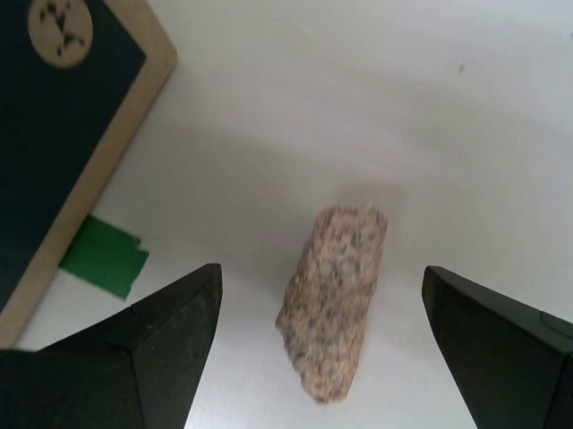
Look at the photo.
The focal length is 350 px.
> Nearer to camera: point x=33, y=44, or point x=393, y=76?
Point x=33, y=44
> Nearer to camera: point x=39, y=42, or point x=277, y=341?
Point x=39, y=42
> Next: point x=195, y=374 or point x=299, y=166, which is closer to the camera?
Point x=195, y=374
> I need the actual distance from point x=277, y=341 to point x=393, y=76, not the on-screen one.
~12.6 cm
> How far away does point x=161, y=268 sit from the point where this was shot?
~14.8 cm
